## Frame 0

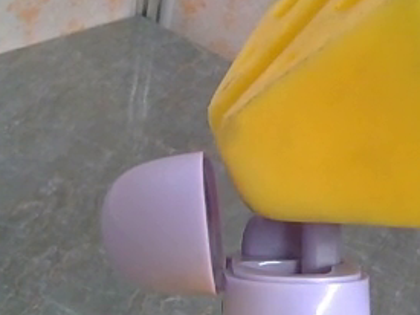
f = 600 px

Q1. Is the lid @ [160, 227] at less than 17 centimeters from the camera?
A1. Yes

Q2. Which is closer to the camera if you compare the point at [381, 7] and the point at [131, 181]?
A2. point at [381, 7]

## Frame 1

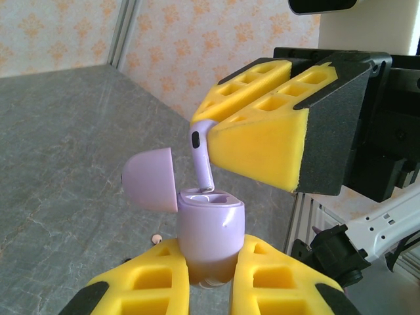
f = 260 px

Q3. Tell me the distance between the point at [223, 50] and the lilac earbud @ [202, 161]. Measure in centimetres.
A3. 67.9

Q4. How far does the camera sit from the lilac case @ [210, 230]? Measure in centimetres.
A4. 7.3

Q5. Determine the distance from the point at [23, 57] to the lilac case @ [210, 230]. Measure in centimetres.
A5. 71.8

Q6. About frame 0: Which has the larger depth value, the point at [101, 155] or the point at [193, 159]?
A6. point at [101, 155]

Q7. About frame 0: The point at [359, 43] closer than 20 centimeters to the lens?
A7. Yes

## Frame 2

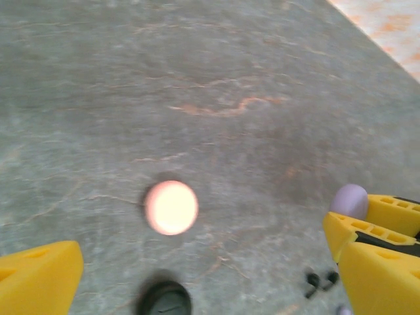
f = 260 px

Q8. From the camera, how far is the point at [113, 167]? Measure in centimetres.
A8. 22.8

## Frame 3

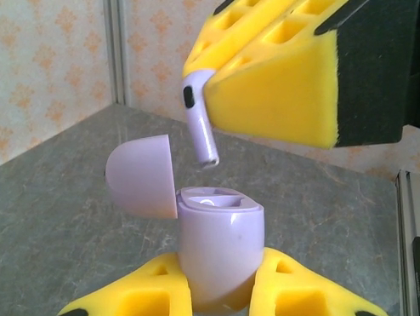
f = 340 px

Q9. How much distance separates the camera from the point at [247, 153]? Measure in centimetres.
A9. 72.9

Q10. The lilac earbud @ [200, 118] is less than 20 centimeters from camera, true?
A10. Yes

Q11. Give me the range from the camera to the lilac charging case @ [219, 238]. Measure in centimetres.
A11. 7.2

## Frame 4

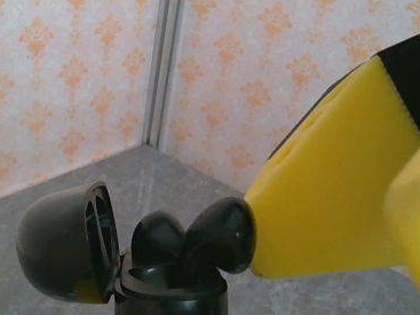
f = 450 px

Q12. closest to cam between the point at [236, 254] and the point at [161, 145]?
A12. point at [236, 254]

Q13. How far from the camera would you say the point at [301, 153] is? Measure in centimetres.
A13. 11.0

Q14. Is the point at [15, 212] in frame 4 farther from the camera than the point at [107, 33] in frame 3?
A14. No

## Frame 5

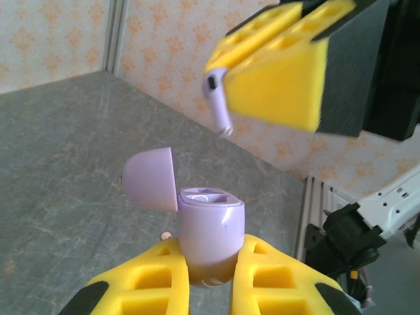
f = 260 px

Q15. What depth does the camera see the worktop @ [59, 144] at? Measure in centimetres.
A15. 50.7

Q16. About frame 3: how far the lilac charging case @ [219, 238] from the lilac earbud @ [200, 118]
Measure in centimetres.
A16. 3.7

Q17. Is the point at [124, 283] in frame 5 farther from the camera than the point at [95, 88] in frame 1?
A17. No

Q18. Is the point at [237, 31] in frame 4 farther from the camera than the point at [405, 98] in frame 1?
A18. Yes

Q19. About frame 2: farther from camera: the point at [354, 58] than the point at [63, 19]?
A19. Yes

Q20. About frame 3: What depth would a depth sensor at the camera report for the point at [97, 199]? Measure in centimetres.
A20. 57.3

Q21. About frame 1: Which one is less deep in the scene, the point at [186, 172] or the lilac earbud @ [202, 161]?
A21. lilac earbud @ [202, 161]

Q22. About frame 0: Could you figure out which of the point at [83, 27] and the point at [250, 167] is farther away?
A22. point at [83, 27]

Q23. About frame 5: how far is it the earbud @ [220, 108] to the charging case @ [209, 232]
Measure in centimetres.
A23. 4.7

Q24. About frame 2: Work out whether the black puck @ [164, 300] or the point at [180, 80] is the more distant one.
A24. point at [180, 80]

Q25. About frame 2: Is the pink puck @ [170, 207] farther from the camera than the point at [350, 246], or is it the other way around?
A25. pink puck @ [170, 207]

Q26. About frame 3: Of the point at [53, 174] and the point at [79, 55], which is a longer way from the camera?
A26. point at [79, 55]

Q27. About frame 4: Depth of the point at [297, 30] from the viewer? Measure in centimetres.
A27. 72.7

